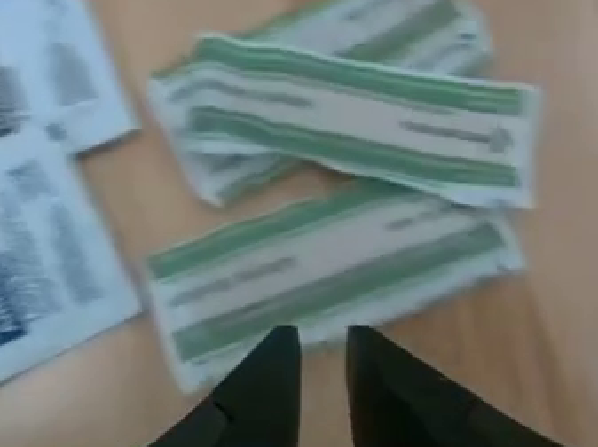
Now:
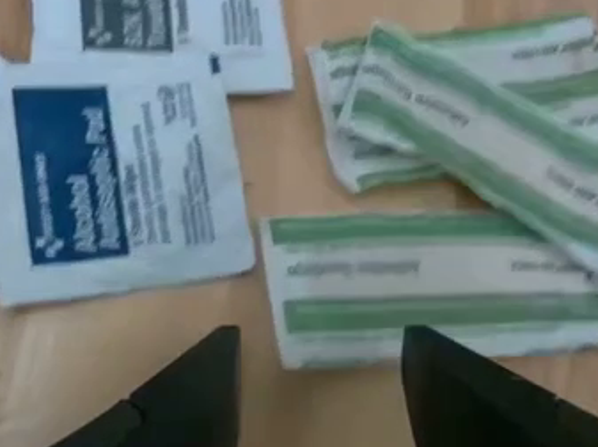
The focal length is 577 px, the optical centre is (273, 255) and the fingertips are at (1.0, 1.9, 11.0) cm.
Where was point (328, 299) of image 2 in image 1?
[215, 317]
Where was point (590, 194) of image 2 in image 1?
[448, 133]
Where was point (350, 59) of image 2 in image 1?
[182, 80]
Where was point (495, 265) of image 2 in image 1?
[370, 231]
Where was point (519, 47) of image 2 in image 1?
[347, 9]
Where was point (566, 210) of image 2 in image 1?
[429, 155]
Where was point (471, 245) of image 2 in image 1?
[342, 221]
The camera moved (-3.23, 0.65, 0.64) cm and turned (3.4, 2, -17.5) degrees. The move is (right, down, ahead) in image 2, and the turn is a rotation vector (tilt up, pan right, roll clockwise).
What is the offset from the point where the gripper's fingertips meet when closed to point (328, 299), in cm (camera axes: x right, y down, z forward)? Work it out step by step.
Same point in image 1: (215, 317)
Lens distortion: small
Corrected for the turn = (215, 317) rotated by (-3.4, -2, 17.5) degrees = (173, 328)
Shift in x = 173 − 328 = -155 px
Pixels from centre = 173 − 273 = -100 px
Depth = (focal length × move right − pixels from centre × move ahead) / shift = (577 × (-3.23) − (-100) × 0.64) / (-155) = (-1863.71 − (-64)) / (-155) = -1799.71 / (-155) = 11.6 cm
Right of the camera = (x − centre x) × depth / focal length = (328 − 273) × 11.6 / 577 = 1.1 cm
Down from the camera = (y − centre y) × depth / focal length = (299 − 255) × 11.6 / 577 = 0.9 cm
Offset = (right, down, depth) − fingertips = (1.1, 0.9, 11.6) − (1.0, 1.9, 11.0) = (0.1, -1.0, 0.6) cm
Is that point where the fingertips would close? maybe
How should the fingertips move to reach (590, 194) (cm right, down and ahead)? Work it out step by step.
Same point in image 1: (448, 133)
Lens distortion: small
Corrected for the turn = (448, 133) rotated by (-3.4, -2, 17.5) degrees = (448, 223)
Shift in x = 448 − 590 = -142 px
Pixels from centre = 448 − 273 = 175 px
Depth = (focal length × move right − pixels from centre × move ahead) / shift = (577 × (-3.23) − 175 × 0.64) / (-142) = (-1863.71 − 112) / (-142) = -1975.71 / (-142) = 13.9 cm
Right of the camera = (x − centre x) × depth / focal length = (590 − 273) × 13.9 / 577 = 7.6 cm
Down from the camera = (y − centre y) × depth / focal length = (194 − 255) × 13.9 / 577 = -1.5 cm
Offset = (right, down, depth) − fingertips = (7.6, -1.5, 13.9) − (1.0, 1.9, 11.0) = (6.6, -3.4, 2.9) cm
Is that point where the fingertips would close? no
